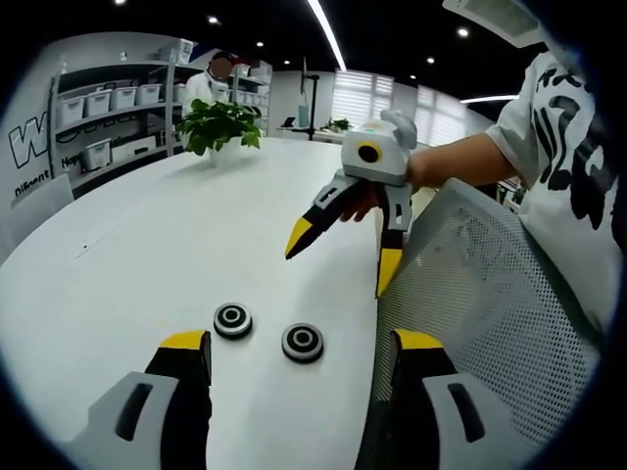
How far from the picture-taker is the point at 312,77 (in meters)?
1.635

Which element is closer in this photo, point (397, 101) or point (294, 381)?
point (294, 381)

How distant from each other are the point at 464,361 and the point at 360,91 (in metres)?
5.719

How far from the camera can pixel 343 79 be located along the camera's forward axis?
4.137 metres

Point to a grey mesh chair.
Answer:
[470,295]

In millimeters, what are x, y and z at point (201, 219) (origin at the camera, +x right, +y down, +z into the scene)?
(-230, -40, 402)

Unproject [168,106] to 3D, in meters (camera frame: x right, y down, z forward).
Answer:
(-1.580, -1.491, 1.567)

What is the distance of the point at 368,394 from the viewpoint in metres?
0.157

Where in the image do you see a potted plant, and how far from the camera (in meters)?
(217, 121), 0.642 meters

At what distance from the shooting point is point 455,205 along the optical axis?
0.230m

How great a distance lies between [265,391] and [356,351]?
106 mm

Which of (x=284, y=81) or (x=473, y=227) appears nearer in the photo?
(x=473, y=227)

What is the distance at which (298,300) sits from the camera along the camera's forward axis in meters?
0.258

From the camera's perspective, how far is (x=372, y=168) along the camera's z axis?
0.702 ft

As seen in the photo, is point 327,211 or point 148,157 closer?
point 327,211

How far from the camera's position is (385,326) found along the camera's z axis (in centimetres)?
25.7

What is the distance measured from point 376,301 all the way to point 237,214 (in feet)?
1.085

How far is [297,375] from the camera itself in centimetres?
17.2

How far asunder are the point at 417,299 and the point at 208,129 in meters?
0.834
